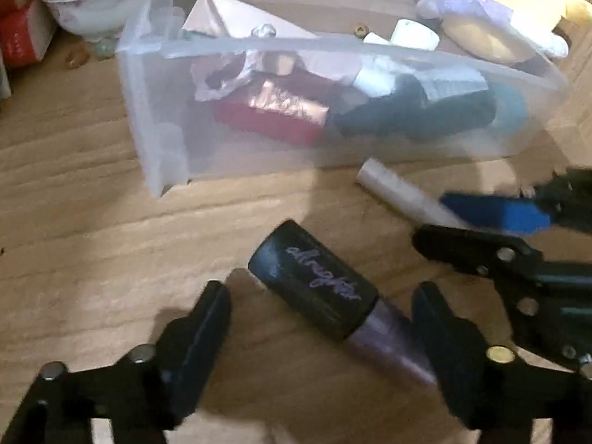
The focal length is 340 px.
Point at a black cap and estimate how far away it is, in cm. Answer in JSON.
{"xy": [290, 262], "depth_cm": 11.4}
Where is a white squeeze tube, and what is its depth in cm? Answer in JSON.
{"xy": [411, 202], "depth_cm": 16.1}
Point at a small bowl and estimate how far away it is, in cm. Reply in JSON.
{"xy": [96, 17], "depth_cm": 16.5}
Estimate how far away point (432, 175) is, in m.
0.191
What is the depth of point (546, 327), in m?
0.085
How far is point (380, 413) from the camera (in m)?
0.110
